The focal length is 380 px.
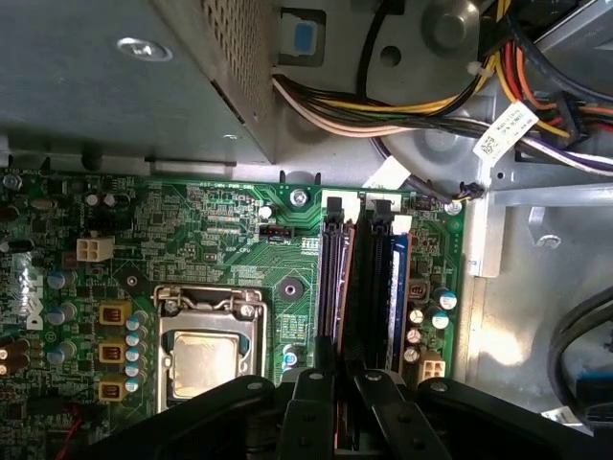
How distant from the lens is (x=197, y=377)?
0.178 m

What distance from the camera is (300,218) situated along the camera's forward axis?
177 mm

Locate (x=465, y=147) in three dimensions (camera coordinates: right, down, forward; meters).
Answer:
(0.079, -0.043, 0.187)

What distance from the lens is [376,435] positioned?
8.7cm

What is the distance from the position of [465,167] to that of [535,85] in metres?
0.045

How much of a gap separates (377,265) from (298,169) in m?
0.060

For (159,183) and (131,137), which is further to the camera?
(159,183)

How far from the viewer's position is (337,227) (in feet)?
0.526

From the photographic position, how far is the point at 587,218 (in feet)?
0.642

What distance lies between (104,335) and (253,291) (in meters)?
0.074

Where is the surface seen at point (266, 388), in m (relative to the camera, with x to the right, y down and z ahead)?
(-0.011, 0.043, 0.105)

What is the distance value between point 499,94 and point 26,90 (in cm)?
18.1

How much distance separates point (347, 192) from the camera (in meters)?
0.167

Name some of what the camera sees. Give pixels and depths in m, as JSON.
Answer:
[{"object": "motherboard", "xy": [211, 240], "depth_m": 0.177}, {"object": "ram", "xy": [338, 287], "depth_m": 0.158}]

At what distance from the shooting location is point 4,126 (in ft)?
0.367

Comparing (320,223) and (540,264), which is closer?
(320,223)

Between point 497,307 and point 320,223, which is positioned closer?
point 320,223

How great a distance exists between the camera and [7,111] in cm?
9.0
